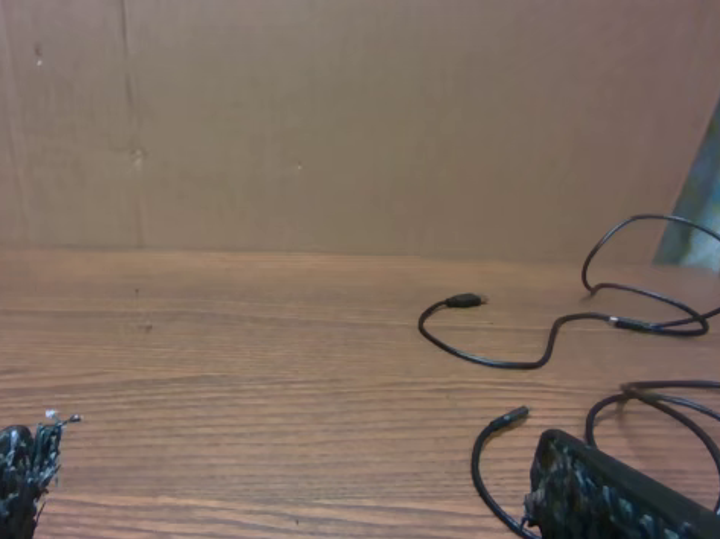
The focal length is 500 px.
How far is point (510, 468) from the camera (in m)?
0.325
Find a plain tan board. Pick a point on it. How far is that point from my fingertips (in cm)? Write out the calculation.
Where the fingertips would meet: pixel (292, 453), depth ~ 9.5 cm
Plain tan board: pixel (431, 127), depth ~ 56.9 cm
Forward = object depth - fingertip depth = 56.9 - 9.5 = 47.4 cm
Right of the fingertips ~ 15.9 cm
Down from the fingertips ~ -20.1 cm
Straight-line distance = sqrt(forward**2 + right**2 + down**2) = sqrt(47.4**2 + 15.9**2 + (-20.1)**2) = 53.9 cm
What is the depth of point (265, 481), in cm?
31.1
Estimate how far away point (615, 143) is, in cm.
57.3
